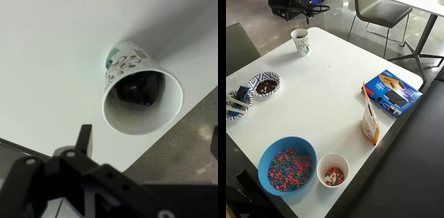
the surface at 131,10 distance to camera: 29 centimetres
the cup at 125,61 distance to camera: 24 centimetres
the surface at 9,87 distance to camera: 34 centimetres
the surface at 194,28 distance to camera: 31 centimetres
